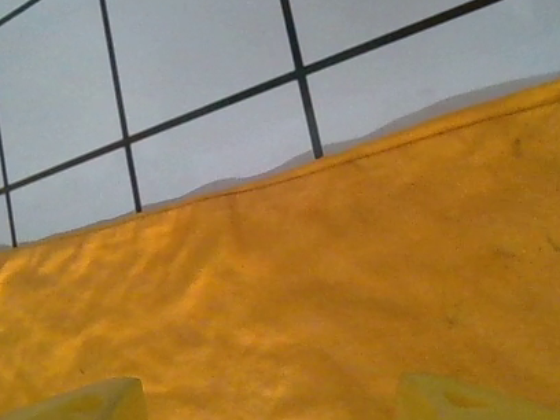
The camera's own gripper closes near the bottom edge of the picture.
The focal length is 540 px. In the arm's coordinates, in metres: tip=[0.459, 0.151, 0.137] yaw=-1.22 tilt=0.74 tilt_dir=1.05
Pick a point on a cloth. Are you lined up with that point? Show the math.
Cloth: pixel (368, 308)
Where the gripper would land if it went straight down: (435, 318)
Offset right in the picture ≈ -0.025 m
Offset up in the picture ≈ 0.003 m
Picture right, in the arm's axes = (cos(yaw), sin(yaw)) = (cos(-1.22), sin(-1.22)) = (0.344, -0.939)
Picture up, in the arm's axes = (-sin(yaw), cos(yaw)) = (0.939, 0.344)
Move = offset right × picture right + offset up × picture up = -0.025 × (0.344, -0.939) + 0.003 × (0.939, 0.344) = (-0.006, 0.025) m
Goal = tip + move = (0.459, 0.151) + (-0.006, 0.025) = (0.453, 0.176) m
Distance to move = √((-0.006)² + 0.025²) = 0.026 m
Lined up (within 0.02 m)? 0.026 ≥ 0.02, so no
